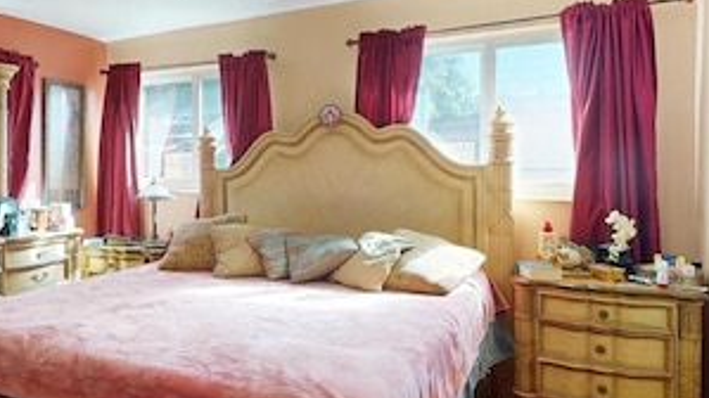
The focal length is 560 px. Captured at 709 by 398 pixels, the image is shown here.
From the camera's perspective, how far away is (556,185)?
3578 mm

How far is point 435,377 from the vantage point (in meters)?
2.04

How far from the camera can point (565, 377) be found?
10.4 feet

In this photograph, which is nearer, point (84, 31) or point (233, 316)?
point (233, 316)

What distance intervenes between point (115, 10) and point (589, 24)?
3069 mm

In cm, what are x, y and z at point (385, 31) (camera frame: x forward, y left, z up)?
(371, -15, 109)

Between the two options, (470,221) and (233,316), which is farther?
(470,221)

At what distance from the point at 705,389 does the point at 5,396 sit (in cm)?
312

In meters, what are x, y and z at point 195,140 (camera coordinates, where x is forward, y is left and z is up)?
(4.51, 1.36, 0.49)

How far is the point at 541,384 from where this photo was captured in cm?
322

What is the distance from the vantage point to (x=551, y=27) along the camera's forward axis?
3.53 metres

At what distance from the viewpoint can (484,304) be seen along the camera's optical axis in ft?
10.0

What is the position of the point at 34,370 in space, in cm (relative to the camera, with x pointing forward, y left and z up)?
(180, 112, -60)

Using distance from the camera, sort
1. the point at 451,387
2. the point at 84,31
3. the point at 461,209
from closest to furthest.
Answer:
the point at 451,387 → the point at 461,209 → the point at 84,31

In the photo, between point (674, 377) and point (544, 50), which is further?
point (544, 50)

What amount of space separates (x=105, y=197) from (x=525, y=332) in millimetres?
3376

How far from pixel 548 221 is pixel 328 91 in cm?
162

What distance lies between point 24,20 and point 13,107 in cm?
71

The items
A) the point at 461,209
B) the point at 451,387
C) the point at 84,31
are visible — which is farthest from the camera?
the point at 84,31

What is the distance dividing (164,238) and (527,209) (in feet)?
9.07

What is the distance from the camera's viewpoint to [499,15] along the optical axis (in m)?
3.58

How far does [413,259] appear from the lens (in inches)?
118

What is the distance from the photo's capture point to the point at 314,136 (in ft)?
12.7
